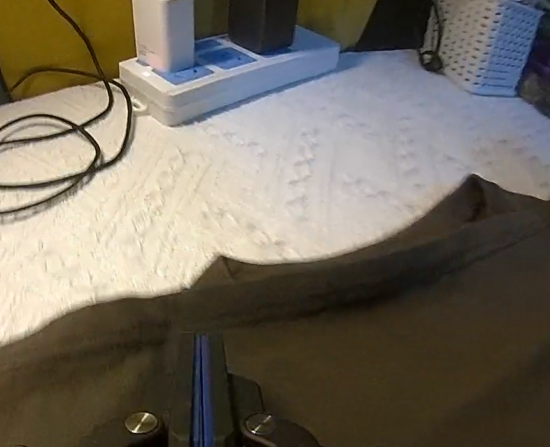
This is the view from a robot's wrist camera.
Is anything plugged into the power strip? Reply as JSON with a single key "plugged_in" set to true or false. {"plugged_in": true}
Could you check which is nearer to the camera, the spot at column 49, row 77 or the spot at column 204, row 256? Going with the spot at column 204, row 256.
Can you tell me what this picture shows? A gripper reaches over a dark piece of fabric spread on a white textured surface, with a white power strip, a black cable and a white woven-look basket further back.
So which is further, the dark garment at column 427, row 398 or the spot at column 312, row 7? The spot at column 312, row 7 is further away.
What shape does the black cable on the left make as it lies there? Loose, rounded loops
